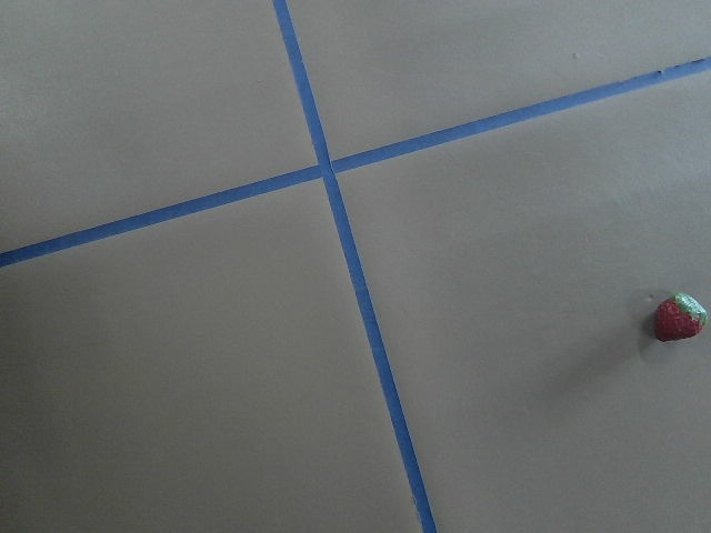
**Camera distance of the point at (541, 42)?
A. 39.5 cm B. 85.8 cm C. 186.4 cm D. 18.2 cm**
A

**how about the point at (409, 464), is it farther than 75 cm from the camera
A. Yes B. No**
B

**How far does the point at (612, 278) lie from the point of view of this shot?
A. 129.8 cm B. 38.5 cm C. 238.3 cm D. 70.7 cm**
B

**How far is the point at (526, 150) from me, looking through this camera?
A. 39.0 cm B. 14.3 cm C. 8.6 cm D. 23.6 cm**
A

